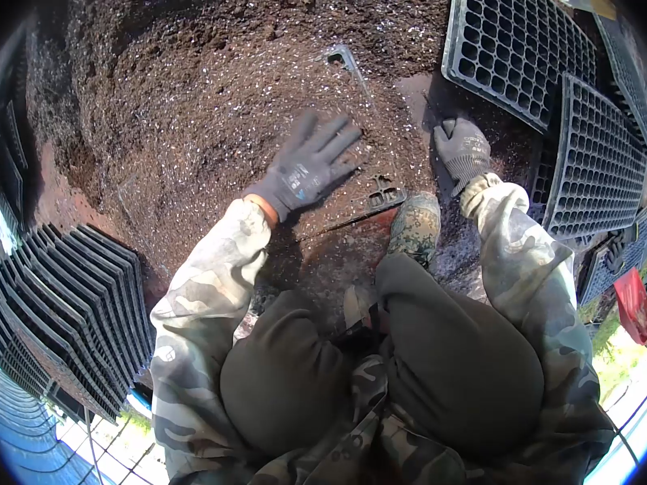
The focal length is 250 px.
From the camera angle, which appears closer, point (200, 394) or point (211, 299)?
point (200, 394)

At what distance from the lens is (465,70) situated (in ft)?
0.67

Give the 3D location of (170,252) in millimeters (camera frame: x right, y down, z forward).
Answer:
(-332, 21, 467)

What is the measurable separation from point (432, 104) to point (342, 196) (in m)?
0.23

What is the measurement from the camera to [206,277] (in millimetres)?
254

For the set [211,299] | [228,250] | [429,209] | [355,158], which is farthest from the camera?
[429,209]

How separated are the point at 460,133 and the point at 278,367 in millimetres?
366

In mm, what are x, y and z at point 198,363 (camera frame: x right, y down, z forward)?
(-120, 116, 197)

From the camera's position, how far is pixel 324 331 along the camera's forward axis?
0.63 metres

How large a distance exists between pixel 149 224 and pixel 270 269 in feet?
0.94

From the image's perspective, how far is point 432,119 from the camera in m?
0.36

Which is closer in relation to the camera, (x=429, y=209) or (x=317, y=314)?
(x=429, y=209)

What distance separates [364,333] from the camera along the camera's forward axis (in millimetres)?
400

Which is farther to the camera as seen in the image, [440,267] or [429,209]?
[440,267]

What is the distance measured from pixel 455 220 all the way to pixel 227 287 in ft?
1.42

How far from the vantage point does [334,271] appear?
0.53 metres

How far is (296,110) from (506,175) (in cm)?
42.0

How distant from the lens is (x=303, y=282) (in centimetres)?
54.8

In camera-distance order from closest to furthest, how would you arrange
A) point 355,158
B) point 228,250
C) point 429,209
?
point 228,250, point 355,158, point 429,209

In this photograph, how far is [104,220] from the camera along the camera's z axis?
0.48 m

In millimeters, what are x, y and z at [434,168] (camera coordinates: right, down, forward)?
(200, -134, 403)

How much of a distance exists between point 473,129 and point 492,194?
4.12 inches

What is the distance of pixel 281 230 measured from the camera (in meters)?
0.43
